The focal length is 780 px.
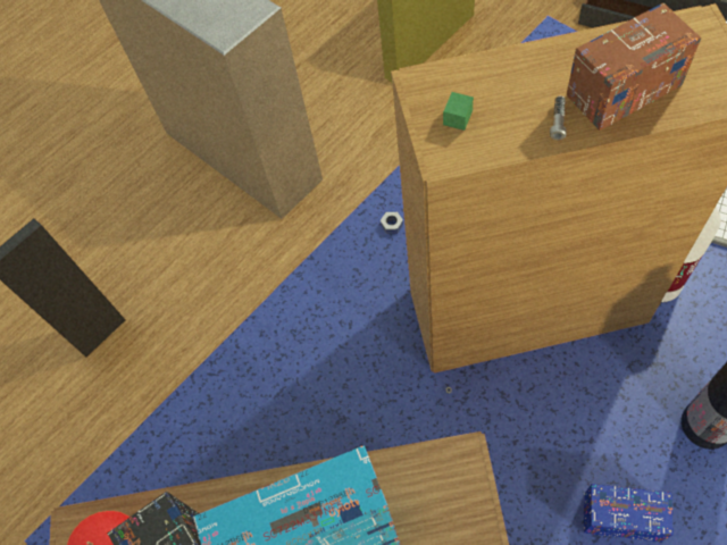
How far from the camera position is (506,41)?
2.73 metres

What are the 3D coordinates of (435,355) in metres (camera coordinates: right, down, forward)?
(0.125, 0.145, 1.338)

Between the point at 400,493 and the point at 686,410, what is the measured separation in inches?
25.34

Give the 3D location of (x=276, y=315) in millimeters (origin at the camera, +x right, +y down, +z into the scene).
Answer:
(-166, 82, 1497)

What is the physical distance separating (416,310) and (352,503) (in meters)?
0.78

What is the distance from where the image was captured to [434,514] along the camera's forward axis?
2.936 feet

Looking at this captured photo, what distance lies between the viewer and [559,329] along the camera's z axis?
4.438 ft

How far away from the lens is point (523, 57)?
0.94 metres

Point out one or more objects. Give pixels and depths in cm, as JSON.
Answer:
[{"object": "box", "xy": [627, 512], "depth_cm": 119.6}, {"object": "block", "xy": [458, 110], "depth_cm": 88.3}, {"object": "nut", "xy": [394, 227], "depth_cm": 154.0}]

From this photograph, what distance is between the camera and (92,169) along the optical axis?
2.62 meters

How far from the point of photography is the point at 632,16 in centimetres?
260.5

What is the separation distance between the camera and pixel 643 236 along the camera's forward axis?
1.10 metres

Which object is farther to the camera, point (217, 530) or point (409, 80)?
point (409, 80)

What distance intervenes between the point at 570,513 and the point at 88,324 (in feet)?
4.86

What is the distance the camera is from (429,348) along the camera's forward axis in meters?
1.32

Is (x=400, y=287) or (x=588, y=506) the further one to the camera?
(x=400, y=287)

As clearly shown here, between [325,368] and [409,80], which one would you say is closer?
[409,80]

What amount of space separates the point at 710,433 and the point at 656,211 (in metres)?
0.43
